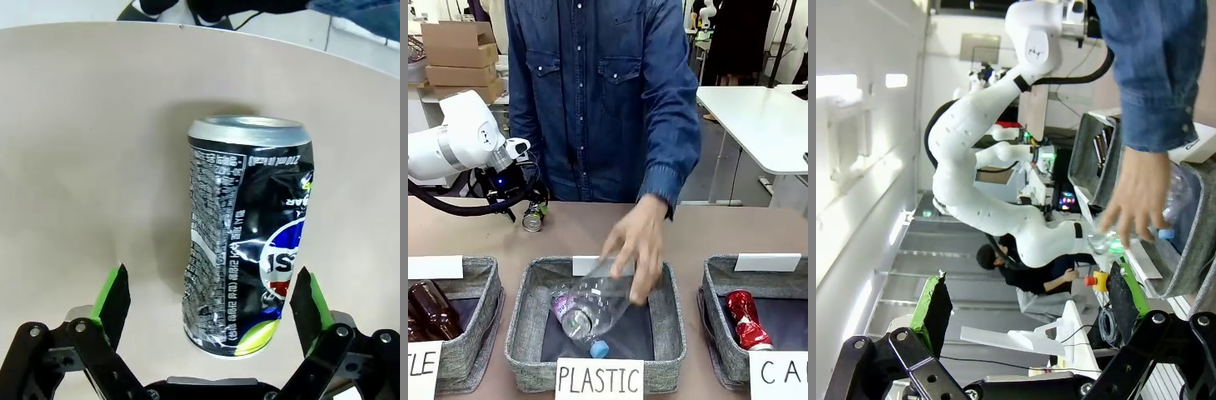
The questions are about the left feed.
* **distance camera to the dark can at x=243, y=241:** 4.8 in
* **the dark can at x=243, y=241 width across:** 2.0 in
